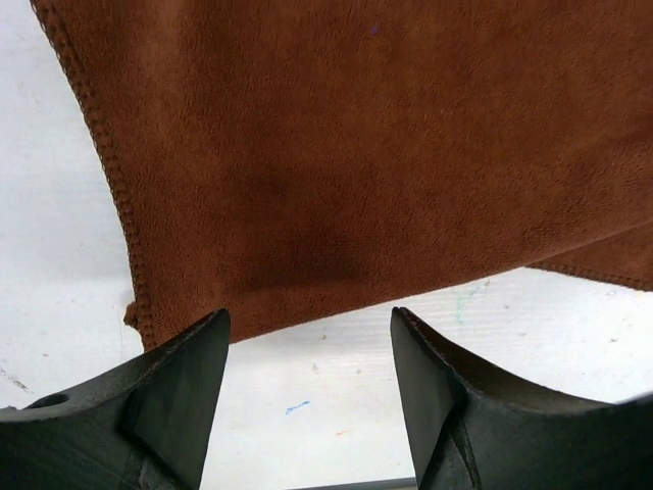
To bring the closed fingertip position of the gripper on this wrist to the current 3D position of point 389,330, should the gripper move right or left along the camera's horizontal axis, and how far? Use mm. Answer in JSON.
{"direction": "right", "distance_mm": 37}

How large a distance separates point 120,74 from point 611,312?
0.838 ft

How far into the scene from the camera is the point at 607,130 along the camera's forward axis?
0.515 ft

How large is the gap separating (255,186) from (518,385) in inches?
4.60

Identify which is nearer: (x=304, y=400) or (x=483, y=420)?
(x=483, y=420)

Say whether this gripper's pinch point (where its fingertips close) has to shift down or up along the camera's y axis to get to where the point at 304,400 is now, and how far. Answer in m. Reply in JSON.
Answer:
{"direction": "down", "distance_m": 0.062}

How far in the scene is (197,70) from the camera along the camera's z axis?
0.14 metres

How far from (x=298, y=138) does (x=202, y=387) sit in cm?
9.3

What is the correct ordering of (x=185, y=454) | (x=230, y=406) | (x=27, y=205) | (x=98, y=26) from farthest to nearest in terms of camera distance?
(x=230, y=406)
(x=27, y=205)
(x=98, y=26)
(x=185, y=454)

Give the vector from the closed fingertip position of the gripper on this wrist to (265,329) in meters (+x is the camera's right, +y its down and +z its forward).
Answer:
(-0.023, 0.013, 0.034)

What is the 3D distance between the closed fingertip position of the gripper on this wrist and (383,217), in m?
0.05

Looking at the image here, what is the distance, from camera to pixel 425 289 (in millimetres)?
178

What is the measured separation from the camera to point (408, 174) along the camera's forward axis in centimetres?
16.0

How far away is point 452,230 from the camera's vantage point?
0.554 ft

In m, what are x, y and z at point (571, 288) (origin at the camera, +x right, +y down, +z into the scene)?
(0.122, 0.020, 0.202)

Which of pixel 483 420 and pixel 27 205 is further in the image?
pixel 27 205

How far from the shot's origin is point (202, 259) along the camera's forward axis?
0.555 feet

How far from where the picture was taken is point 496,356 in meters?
0.22

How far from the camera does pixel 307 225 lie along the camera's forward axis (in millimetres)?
166

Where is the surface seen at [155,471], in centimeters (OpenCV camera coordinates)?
(-3.8, 4.8, 8.4)

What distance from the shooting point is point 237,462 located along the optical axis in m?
0.25

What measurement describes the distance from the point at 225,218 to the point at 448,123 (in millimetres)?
96

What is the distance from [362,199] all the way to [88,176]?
0.356ft

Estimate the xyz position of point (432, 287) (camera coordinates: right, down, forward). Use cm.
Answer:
(4.4, 1.7, 17.8)

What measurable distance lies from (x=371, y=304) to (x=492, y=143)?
85 mm

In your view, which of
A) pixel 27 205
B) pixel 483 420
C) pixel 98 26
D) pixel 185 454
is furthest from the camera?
pixel 27 205

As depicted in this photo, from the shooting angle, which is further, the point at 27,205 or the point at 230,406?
the point at 230,406
